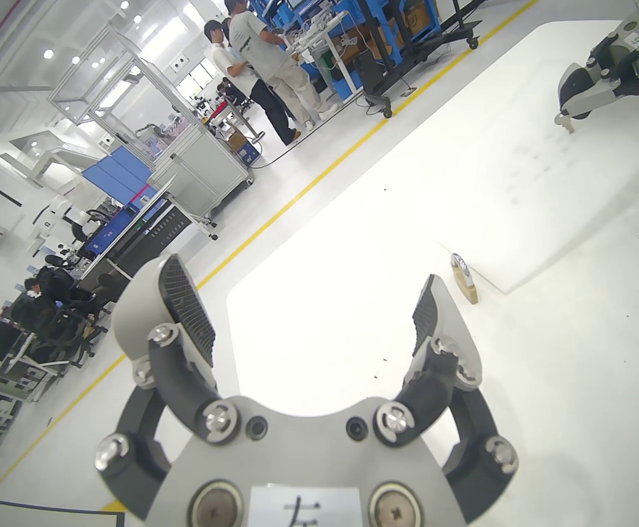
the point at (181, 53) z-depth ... 441.4 cm
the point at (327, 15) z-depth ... 248.1 cm
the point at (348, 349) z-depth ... 32.5 cm
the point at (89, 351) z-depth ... 330.4 cm
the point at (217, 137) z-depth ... 314.5 cm
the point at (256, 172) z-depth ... 338.6 cm
